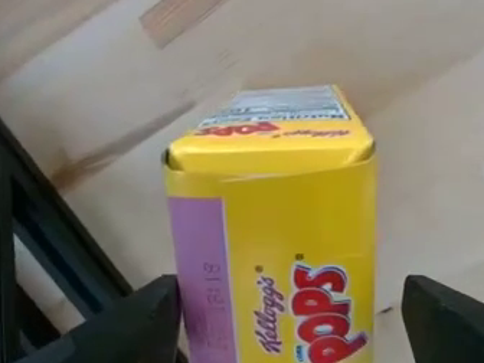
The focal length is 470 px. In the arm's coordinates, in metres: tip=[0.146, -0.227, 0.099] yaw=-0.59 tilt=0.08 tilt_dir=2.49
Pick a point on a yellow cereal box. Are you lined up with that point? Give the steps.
Yellow cereal box: at (271, 169)
Where the gripper would land: (299, 298)
Offset right in the image ≈ -0.006 m
Offset up in the image ≈ 0.034 m
Image right, in the arm's axes = (cos(yaw), sin(yaw)) = (cos(-0.59), sin(-0.59)) = (0.831, -0.556)
Image up, in the arm's axes = (-sin(yaw), cos(yaw)) = (0.556, 0.831)
Move = offset right · image right + offset up · image up = -0.006 · (0.831, -0.556) + 0.034 · (0.556, 0.831) = (0.014, 0.032) m
Target = tip + move = (0.146, -0.227) + (0.014, 0.032) = (0.160, -0.195) m
Length of the move = √(0.014² + 0.032²) = 0.035 m
Lined up (within 0.02 m)? 0.035 ≥ 0.02, so no
